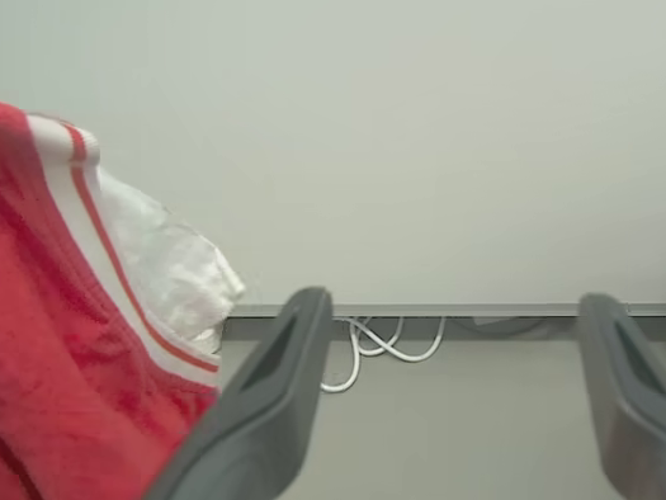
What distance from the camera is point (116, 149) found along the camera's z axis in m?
0.830

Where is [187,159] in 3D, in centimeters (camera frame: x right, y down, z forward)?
(-17.4, -11.0, 81.2)

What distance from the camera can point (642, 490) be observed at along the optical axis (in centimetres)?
7.1

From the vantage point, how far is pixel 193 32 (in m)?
0.724

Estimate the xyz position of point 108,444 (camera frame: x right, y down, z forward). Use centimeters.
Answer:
(-6.3, 5.6, 19.0)

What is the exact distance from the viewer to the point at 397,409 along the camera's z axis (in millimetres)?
795

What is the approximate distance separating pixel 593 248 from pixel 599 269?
0.034m

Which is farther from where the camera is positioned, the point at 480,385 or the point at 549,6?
the point at 480,385

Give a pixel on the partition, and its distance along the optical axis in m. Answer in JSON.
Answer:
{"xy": [415, 53], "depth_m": 0.666}

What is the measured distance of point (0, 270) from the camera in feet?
0.622

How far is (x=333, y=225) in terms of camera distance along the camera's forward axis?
0.809 metres

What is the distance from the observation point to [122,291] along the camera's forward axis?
8.03 inches

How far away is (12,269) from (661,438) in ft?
0.585

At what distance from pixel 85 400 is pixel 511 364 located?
28.04 inches

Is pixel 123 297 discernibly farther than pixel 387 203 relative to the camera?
No

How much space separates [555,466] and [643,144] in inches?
14.99

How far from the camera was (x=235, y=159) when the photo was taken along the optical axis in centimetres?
79.4

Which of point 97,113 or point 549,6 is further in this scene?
point 97,113
